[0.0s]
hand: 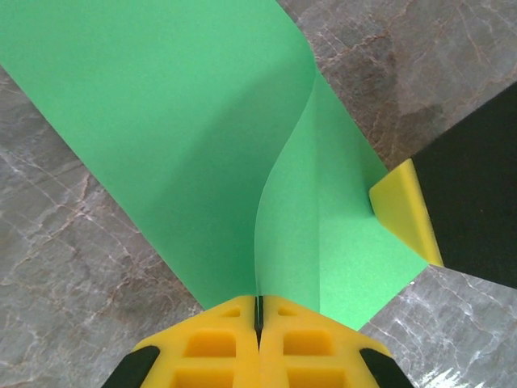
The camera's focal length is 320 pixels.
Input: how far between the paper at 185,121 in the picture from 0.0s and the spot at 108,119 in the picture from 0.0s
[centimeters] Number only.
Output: 2.8
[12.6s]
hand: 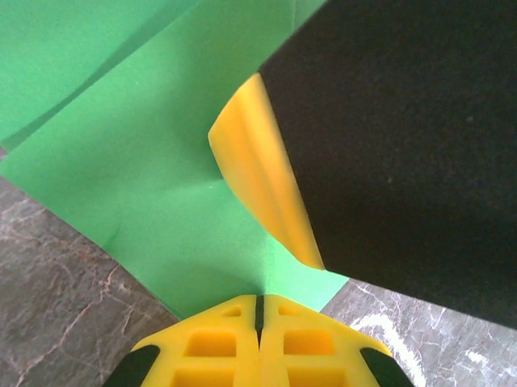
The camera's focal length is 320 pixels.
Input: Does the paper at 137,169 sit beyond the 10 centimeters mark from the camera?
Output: no
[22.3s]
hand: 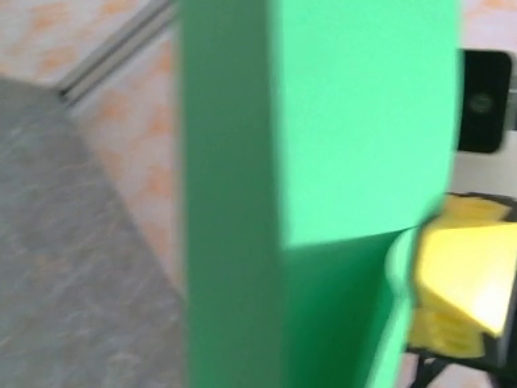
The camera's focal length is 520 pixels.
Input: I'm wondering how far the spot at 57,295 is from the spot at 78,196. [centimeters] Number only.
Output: 17.1
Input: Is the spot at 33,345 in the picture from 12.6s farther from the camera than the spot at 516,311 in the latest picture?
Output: no
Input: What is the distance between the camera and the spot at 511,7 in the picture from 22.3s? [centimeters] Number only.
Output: 64.8
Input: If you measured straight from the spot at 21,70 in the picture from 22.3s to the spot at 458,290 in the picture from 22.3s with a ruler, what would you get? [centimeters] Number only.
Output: 76.5
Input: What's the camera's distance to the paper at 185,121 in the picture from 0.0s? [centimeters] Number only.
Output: 12.0
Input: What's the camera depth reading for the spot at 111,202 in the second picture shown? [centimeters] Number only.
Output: 7.4
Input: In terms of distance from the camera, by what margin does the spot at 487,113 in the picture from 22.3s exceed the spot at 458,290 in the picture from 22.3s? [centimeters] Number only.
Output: 6.6
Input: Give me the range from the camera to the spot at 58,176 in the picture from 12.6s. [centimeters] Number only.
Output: 6.9
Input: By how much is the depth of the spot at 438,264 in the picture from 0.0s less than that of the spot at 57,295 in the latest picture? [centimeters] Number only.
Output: 46.9
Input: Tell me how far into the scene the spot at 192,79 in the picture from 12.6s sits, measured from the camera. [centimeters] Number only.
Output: 7.8
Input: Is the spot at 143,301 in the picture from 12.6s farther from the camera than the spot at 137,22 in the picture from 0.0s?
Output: no
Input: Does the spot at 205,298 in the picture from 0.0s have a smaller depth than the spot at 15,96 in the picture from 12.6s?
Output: no
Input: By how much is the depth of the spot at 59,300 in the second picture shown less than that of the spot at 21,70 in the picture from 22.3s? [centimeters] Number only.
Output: 69.7
